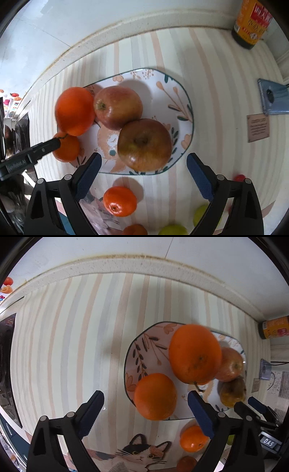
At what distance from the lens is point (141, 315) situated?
0.596 ft

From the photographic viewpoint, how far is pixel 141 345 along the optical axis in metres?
0.161

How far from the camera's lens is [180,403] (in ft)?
0.594

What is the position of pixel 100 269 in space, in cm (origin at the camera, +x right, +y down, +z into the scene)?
(-9.2, -18.5, 15.8)

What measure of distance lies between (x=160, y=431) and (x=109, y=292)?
28.8 cm

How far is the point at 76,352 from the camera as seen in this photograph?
169 mm

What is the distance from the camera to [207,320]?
0.646 ft

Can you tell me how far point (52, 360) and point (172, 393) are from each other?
22.3 centimetres

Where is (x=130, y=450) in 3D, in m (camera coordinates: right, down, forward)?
(-0.033, 0.200, 0.181)

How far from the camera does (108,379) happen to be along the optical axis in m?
0.176

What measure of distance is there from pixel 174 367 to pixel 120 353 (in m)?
0.093

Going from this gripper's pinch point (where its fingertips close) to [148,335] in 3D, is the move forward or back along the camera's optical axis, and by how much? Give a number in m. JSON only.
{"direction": "forward", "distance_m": 0.030}

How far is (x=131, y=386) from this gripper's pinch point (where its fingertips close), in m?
0.033

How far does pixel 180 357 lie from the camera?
11.9cm

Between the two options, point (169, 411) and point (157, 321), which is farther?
point (157, 321)

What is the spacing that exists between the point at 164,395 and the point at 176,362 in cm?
4.1

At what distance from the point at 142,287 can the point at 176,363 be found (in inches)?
6.25

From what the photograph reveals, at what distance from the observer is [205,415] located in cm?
6.8

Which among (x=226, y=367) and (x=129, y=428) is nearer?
(x=226, y=367)

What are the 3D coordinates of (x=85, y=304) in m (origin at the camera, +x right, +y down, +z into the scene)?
(-0.114, -0.106, 0.169)

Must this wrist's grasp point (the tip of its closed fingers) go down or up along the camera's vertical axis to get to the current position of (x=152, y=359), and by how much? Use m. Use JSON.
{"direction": "up", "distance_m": 0.035}

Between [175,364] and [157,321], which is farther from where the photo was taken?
[157,321]

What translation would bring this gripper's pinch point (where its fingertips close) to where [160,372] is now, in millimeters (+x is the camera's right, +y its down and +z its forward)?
(26, -14, 48)

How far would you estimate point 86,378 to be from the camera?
0.172 metres
